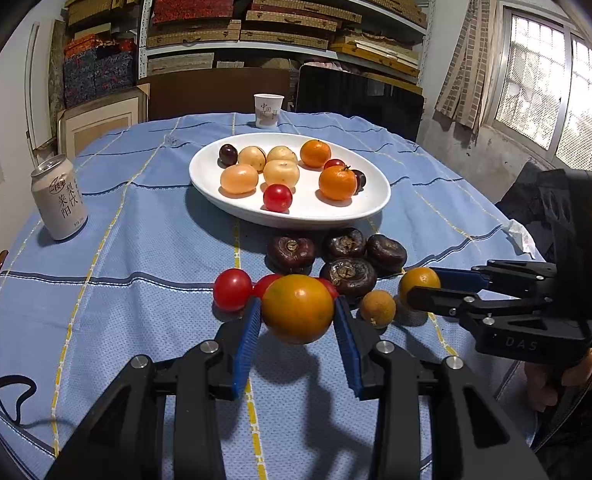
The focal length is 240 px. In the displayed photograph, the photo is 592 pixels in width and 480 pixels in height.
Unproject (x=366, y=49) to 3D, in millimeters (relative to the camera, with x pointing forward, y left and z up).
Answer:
(1101, -448, 1223)

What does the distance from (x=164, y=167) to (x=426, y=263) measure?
1.288 ft

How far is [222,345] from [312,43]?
62.04 inches

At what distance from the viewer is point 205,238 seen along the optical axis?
22.0 cm

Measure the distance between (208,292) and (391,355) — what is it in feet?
0.479

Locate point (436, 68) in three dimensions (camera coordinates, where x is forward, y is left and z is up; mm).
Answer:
(1216, -1078, 1325)

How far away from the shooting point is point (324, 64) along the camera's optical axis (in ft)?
3.907

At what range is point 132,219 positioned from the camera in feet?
0.722

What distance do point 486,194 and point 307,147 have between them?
1490mm

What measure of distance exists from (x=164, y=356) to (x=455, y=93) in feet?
6.114

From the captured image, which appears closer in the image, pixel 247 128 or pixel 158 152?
pixel 158 152

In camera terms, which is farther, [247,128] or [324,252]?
[247,128]

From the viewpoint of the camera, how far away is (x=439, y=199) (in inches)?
14.34

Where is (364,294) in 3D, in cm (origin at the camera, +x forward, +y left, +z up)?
(17.6, -5.4, -4.2)

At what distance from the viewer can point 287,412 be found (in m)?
0.114

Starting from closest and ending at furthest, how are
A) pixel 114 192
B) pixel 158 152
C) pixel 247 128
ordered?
pixel 114 192, pixel 158 152, pixel 247 128

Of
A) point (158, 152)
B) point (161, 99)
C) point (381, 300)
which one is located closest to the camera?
point (381, 300)

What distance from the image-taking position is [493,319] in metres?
0.089

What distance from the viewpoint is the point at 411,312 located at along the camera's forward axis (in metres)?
0.182

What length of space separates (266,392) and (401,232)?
0.233 m

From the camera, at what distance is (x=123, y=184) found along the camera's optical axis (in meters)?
0.268

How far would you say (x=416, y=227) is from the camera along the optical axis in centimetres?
28.0

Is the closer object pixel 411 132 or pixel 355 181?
pixel 355 181
